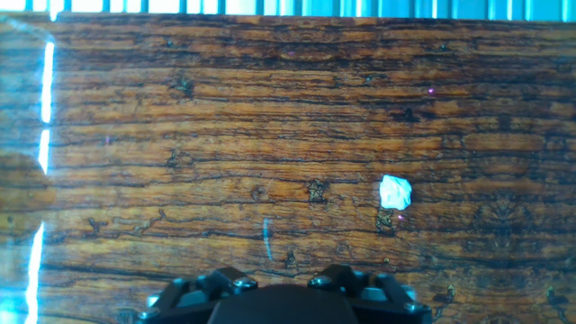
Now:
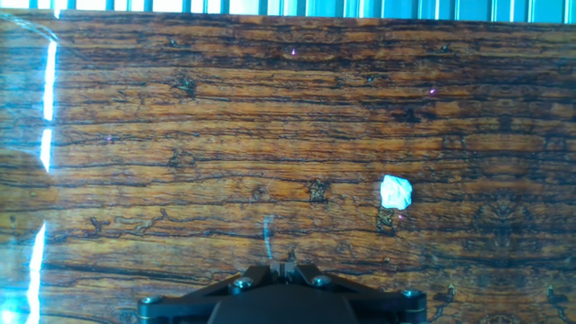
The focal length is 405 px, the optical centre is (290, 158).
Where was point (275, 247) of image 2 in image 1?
[274, 248]
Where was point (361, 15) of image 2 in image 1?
[358, 15]
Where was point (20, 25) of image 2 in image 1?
[16, 27]
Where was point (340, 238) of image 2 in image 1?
[339, 238]
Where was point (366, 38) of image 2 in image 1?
[364, 37]
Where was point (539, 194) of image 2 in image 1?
[539, 194]
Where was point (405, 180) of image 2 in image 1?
[404, 180]
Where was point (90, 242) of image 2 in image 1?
[88, 243]
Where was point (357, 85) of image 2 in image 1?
[356, 84]
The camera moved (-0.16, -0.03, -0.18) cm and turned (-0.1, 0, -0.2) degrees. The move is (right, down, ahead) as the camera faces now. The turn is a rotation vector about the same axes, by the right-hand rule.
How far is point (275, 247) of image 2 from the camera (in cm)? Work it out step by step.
Same point in image 1: (274, 248)
Lens distortion: small
With the camera's turn undone = (274, 248) rotated by (0.1, 0, 0.2) degrees = (274, 247)
Parallax in x = 274 - 275 = -1 px, too small to triangulate
Estimated depth ≈ 42.8 cm
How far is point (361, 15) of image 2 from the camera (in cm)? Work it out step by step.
Same point in image 1: (358, 15)
Lens distortion: small
With the camera's turn undone = (358, 15) rotated by (0.1, 0, 0.2) degrees = (359, 14)
Parallax in x = 359 - 361 = -2 px, too small to triangulate
Estimated depth ≈ 42.9 cm
